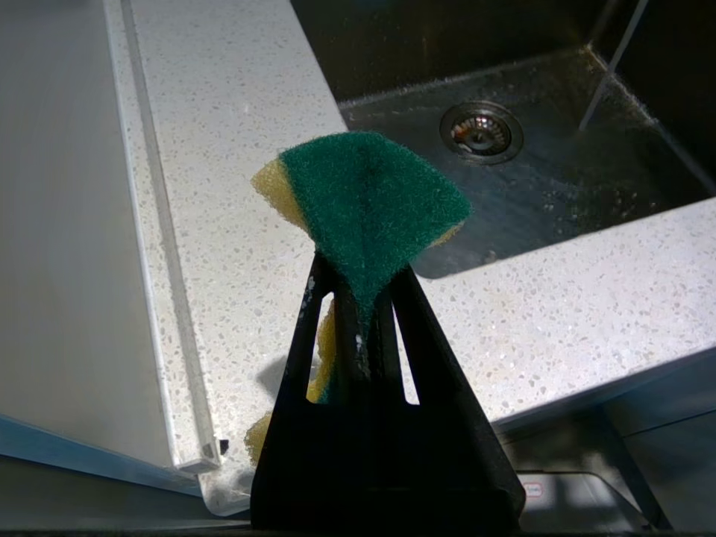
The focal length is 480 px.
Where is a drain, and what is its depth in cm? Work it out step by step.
Position in the image: (482, 135)
Endpoints: (441, 132), (522, 132)
Apparent size = 522 - 441 = 81 px
Physical size ≈ 11.6 cm
Distance = focal length × physical size / apparent size = 480 × 11.6 / 81 = 68.7 cm
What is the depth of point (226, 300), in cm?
33.1
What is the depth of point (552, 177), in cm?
64.9
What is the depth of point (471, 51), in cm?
70.4
